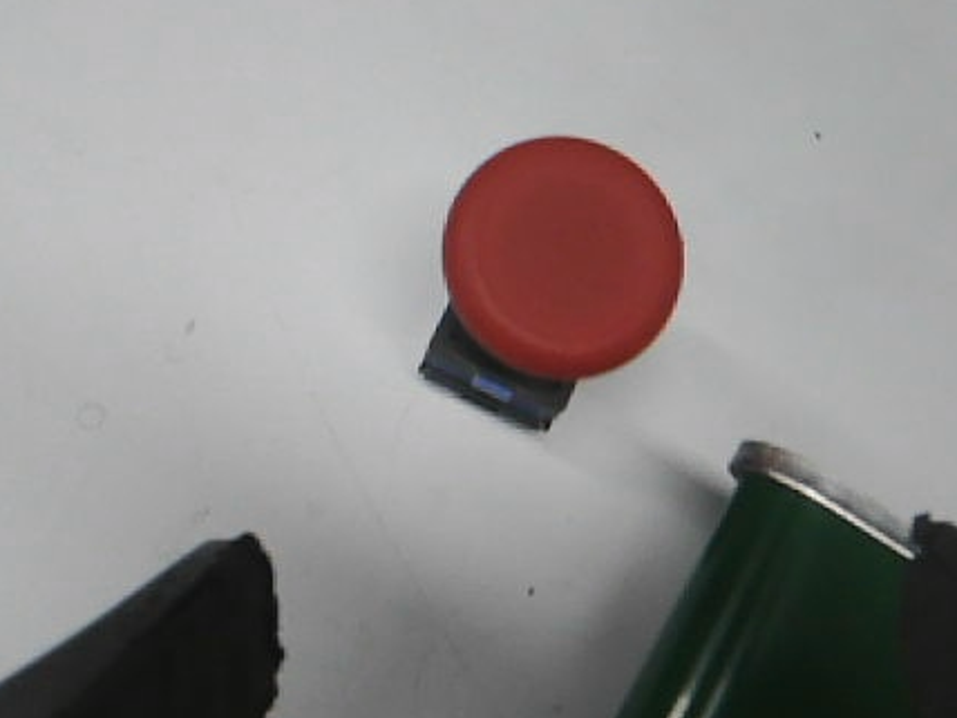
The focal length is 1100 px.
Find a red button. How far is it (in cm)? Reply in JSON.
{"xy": [560, 233], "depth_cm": 17.3}
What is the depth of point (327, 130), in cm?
24.5
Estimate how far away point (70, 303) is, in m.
0.228
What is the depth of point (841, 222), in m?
0.266
